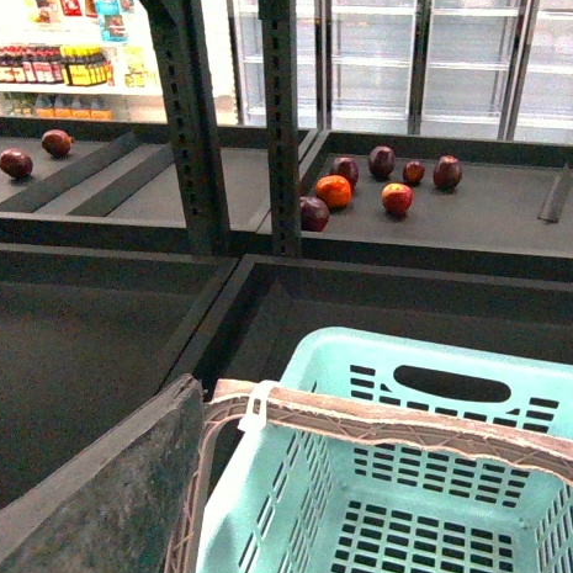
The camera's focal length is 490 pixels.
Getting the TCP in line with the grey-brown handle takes 40 millimeters right and 112 millimeters down.
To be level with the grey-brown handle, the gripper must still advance 94 millimeters.
